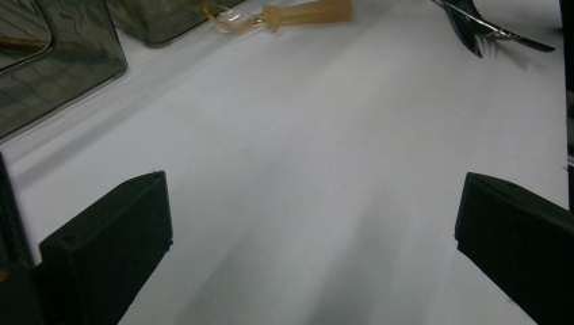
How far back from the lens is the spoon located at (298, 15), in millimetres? The spoon located at (298, 15) sits about 238 millimetres away.
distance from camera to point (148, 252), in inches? 2.9 inches, roughly.
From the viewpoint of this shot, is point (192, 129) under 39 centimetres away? Yes
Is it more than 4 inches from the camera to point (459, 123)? Yes
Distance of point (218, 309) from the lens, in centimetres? Roughly 11.3 centimetres from the viewpoint.
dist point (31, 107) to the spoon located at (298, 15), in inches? I get 7.5 inches.
